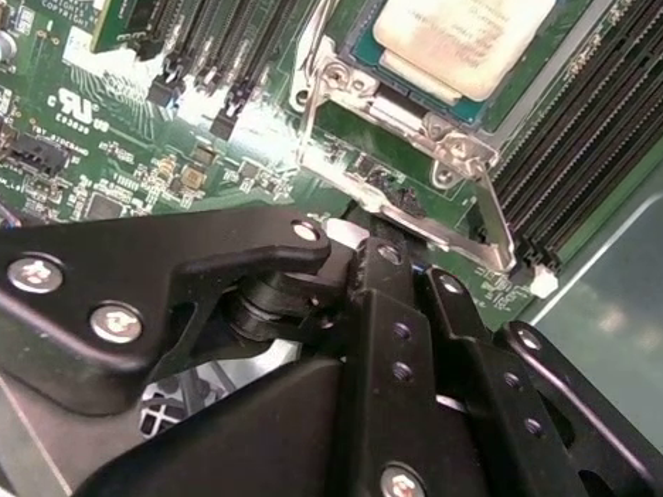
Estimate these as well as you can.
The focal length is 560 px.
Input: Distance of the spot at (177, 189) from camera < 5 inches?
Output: no
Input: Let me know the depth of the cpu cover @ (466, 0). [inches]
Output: ~6.3 inches
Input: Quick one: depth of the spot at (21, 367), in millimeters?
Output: ~68 millimeters
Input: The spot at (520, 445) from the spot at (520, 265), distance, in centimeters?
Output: ~12.7 centimeters
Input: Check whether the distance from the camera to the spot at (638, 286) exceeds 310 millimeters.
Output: no
